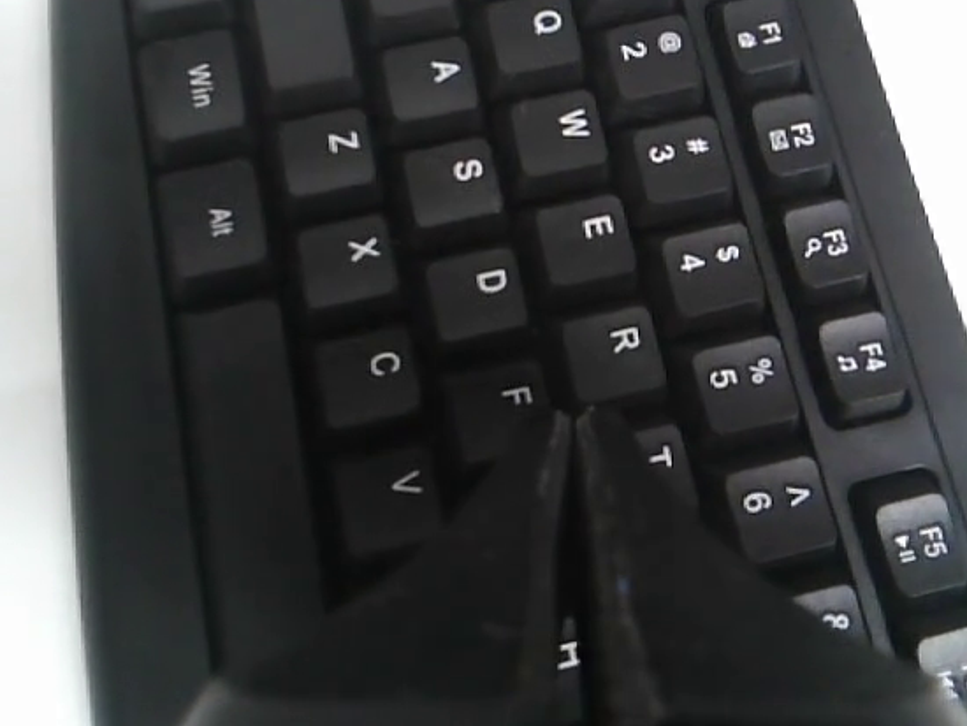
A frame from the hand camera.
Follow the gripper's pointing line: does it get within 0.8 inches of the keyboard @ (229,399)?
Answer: nope
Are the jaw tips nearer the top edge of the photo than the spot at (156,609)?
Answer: Yep.
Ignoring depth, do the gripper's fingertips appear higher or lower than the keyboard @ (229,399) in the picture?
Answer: Lower.
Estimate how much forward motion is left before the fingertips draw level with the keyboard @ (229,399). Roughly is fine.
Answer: 2 centimetres forward.
